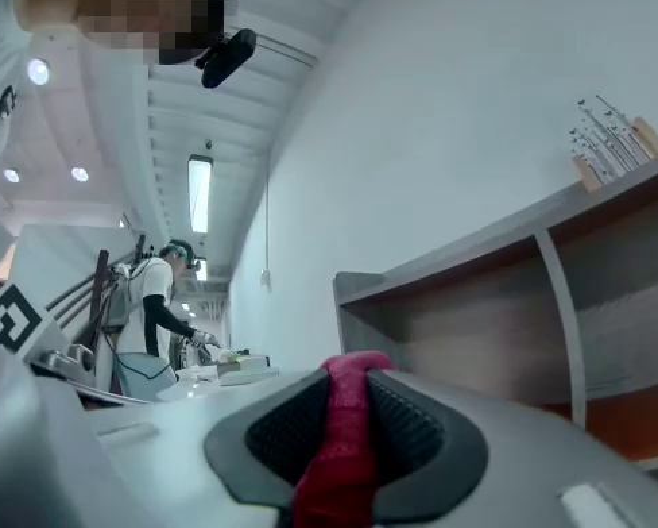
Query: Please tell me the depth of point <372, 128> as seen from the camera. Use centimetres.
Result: I'd say 52.5 centimetres.
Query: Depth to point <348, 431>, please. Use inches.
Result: The depth is 3.3 inches.
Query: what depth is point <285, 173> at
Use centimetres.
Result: I'd estimate 124.0 centimetres.
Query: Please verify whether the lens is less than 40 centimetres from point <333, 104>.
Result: No.
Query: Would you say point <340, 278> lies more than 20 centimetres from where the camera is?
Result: Yes.
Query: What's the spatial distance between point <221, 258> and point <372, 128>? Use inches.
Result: It comes to 163.2 inches.
